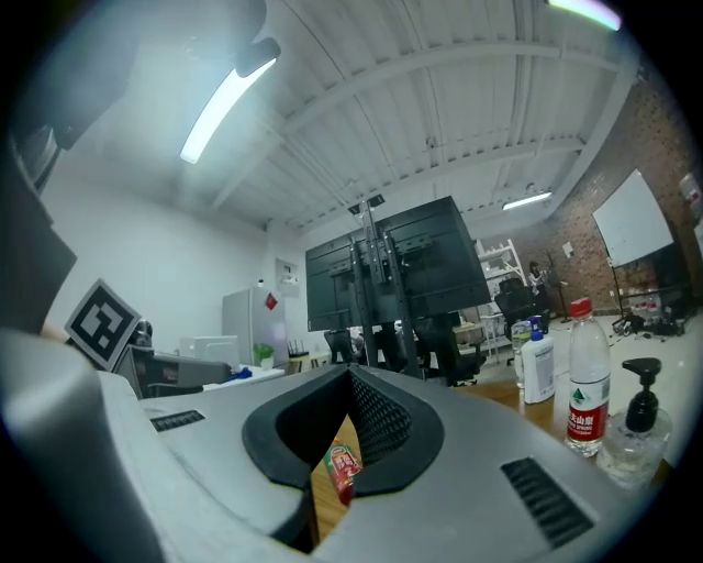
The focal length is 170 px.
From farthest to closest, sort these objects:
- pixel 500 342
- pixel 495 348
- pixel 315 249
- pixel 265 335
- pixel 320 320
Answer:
pixel 500 342
pixel 495 348
pixel 265 335
pixel 315 249
pixel 320 320

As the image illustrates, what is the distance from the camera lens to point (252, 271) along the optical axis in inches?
90.63

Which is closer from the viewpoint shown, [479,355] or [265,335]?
[479,355]

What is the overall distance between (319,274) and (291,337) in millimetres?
1579

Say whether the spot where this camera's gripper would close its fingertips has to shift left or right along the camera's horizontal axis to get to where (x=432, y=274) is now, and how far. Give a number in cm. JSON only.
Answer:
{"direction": "right", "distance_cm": 48.7}

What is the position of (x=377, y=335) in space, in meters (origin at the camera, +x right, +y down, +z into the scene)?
(0.352, 0.742, 2.115)

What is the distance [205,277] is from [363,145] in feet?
8.586

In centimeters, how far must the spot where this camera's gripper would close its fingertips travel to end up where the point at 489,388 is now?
60.6

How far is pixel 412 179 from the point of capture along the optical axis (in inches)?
91.50

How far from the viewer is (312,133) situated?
1556 millimetres

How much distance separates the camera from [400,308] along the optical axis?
843mm

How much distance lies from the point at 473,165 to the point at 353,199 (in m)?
2.069

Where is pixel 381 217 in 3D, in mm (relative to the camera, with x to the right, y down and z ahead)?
(649, -1317, 3318)

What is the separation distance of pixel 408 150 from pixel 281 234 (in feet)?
8.168

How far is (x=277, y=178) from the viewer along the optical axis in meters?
2.057

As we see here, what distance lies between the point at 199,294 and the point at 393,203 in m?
3.413

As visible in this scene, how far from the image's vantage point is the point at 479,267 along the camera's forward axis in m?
0.803

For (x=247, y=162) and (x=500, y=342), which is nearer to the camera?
(x=247, y=162)

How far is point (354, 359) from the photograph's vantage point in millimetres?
2712

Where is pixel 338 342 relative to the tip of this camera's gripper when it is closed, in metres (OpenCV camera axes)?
(-0.201, 1.045, 2.687)

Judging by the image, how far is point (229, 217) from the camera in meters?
2.152

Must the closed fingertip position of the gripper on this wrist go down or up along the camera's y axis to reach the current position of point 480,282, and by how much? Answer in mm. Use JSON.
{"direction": "up", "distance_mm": 41}

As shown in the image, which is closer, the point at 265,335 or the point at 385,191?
the point at 265,335

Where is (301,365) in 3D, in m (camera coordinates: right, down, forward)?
(-0.673, 1.173, 2.070)

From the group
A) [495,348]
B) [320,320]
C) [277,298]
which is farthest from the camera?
[495,348]

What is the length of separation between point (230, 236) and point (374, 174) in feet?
7.784

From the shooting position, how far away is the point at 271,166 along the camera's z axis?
1.850 metres
